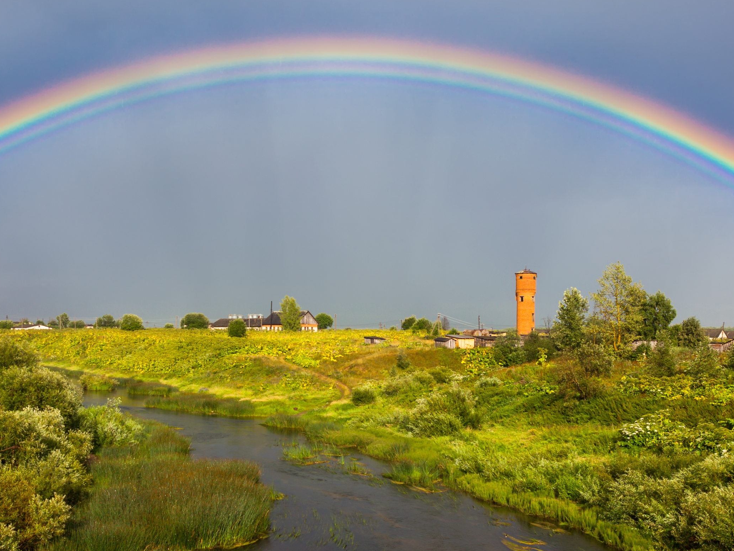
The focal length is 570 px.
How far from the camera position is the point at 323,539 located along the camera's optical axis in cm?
1800

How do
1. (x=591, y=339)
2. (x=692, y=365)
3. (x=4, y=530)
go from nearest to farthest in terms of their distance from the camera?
(x=4, y=530)
(x=692, y=365)
(x=591, y=339)

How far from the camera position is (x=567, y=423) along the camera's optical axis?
102 feet

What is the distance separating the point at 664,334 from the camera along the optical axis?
79099mm

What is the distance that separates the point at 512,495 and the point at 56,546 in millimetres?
16208

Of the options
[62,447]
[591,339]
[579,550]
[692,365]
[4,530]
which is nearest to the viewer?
[4,530]

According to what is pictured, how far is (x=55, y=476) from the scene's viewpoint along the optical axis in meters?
17.6

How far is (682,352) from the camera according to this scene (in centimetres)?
4843

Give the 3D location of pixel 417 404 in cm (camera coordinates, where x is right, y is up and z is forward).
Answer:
(330, -891, 3836)

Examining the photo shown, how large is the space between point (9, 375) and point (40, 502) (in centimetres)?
1634

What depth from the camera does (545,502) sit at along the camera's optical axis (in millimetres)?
21121

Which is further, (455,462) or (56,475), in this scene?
(455,462)

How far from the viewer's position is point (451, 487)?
80.9 ft

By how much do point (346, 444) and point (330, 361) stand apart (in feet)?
119

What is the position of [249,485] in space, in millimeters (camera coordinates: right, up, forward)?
(-4660, -8324, 21553)

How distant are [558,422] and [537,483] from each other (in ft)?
29.8

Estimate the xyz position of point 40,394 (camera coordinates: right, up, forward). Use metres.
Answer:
(-16.46, -6.09, 27.19)

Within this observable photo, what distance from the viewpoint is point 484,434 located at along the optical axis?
32397mm

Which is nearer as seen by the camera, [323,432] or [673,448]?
[673,448]

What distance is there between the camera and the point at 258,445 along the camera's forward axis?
3337 cm

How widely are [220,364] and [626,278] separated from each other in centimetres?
4909

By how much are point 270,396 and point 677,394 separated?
35.5 m
